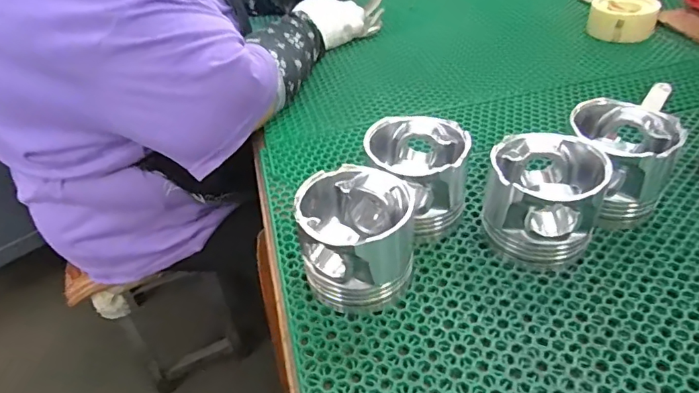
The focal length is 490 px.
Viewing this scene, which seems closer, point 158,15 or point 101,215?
point 158,15

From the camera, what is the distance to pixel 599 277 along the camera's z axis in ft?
1.361

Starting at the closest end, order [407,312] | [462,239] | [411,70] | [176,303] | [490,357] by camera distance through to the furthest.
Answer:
[490,357], [407,312], [462,239], [411,70], [176,303]

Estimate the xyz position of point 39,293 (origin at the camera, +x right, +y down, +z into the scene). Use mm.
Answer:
(-750, 235, 1190)

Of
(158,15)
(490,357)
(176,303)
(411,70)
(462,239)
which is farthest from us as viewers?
(176,303)

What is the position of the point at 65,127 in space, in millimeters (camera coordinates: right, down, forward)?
(-378, -92, 654)

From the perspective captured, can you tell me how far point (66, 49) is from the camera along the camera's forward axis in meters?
0.569

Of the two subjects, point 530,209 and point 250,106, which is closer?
point 530,209

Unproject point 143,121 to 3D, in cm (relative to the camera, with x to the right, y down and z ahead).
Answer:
(-26.2, -9.6, 62.3)

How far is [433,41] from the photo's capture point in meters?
0.780

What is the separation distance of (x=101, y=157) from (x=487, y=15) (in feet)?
2.173

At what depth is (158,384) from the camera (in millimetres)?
1076

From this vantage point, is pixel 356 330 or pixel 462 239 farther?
pixel 462 239

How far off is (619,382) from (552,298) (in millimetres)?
79

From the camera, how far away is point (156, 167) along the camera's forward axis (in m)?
0.707

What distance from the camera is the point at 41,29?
0.563m

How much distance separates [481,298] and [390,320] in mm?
80

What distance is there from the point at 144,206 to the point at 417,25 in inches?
21.09

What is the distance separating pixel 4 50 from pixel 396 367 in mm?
576

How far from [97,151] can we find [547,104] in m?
0.614

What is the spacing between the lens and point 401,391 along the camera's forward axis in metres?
0.356

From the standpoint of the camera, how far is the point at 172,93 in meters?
0.580

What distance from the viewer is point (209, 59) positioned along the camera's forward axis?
1.836 ft
